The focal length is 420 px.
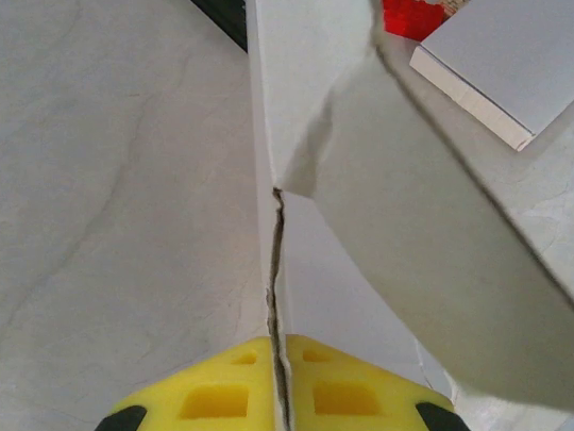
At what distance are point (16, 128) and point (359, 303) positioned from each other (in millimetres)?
353

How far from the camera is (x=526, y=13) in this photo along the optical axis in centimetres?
39.3

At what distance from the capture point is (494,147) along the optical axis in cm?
38.7

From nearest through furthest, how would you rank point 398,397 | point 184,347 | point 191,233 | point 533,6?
point 398,397, point 184,347, point 191,233, point 533,6

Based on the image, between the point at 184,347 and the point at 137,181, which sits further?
the point at 137,181

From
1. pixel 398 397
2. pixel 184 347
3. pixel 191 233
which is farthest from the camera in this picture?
pixel 191 233

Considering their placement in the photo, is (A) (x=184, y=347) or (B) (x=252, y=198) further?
(B) (x=252, y=198)

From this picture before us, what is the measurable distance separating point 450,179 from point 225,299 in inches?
8.75

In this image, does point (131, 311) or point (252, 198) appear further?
point (252, 198)

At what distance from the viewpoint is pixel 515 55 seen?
379 mm

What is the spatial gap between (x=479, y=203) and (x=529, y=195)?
4.7 centimetres

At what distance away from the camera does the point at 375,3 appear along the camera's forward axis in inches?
16.82

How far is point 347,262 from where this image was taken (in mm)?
353

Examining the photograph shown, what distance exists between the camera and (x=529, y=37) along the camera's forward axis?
1.263 ft

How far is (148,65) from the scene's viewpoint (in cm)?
40.5

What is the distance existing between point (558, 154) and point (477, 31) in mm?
136

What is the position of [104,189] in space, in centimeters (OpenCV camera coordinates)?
(-16.3, -2.3, 36.6)

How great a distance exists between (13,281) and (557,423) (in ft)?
1.452

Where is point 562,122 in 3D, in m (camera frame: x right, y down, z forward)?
(0.261, -0.088, 0.396)

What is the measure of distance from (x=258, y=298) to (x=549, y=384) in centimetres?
23.2

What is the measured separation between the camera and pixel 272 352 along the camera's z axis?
0.081m

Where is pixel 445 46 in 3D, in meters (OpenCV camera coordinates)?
(0.146, -0.155, 0.380)

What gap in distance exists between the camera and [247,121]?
39.0 cm
